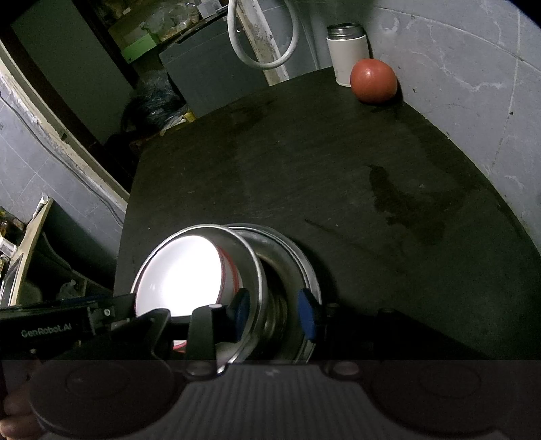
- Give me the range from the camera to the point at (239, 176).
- Around 0.32 m.
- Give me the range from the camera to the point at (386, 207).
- Around 0.22 m.
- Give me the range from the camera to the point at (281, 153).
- Around 0.32 m.
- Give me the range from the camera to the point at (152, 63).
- Around 1.34 m.
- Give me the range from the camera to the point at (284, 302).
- Around 0.17 m.
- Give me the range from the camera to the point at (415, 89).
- Around 0.26 m.
